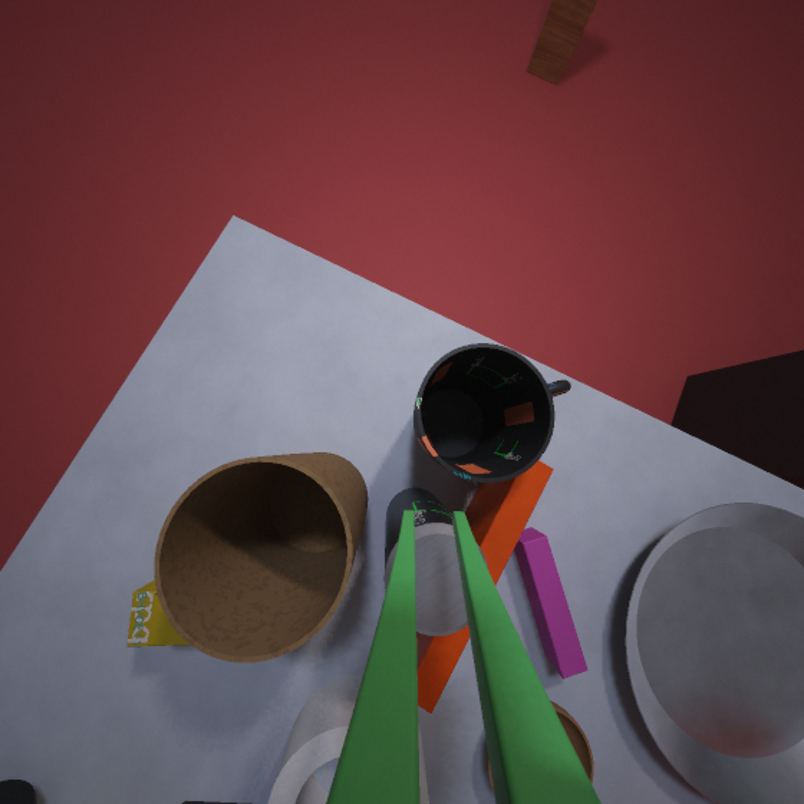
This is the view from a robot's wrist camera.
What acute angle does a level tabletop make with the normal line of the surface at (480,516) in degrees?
0°.
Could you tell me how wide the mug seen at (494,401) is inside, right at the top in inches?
3 in.
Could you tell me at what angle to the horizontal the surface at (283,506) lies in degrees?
0°.
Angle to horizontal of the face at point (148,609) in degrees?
0°.
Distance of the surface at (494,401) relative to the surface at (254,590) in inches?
9 in.
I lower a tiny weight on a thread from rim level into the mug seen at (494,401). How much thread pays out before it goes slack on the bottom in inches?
4 in.
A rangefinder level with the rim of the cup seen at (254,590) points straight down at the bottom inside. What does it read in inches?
5 in.
